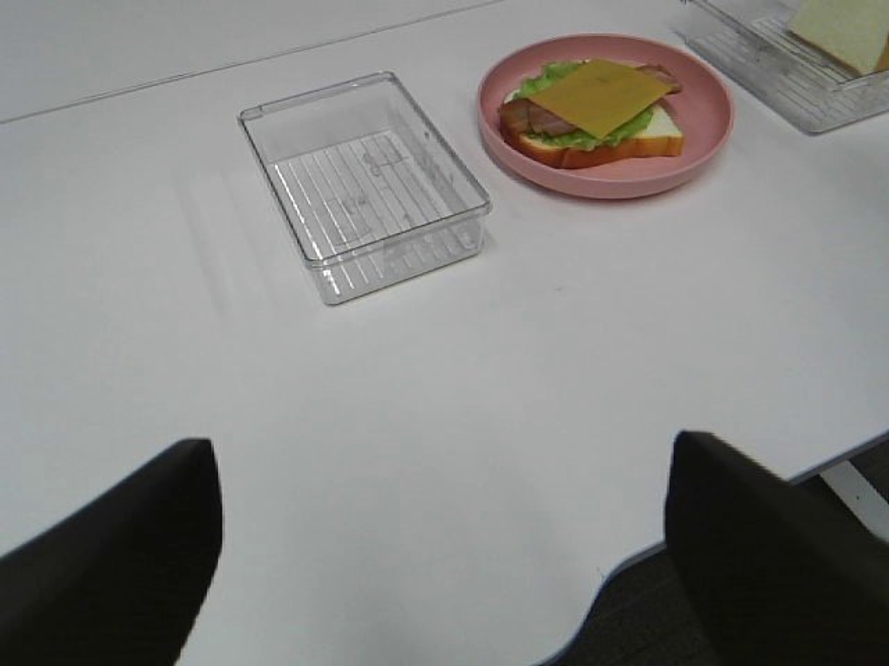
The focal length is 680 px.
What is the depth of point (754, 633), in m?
0.093
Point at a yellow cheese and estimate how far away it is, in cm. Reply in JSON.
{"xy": [603, 93], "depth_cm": 56.6}
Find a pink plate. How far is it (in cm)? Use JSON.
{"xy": [702, 110], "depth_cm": 58.2}
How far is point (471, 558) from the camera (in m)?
0.358
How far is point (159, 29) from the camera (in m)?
0.731
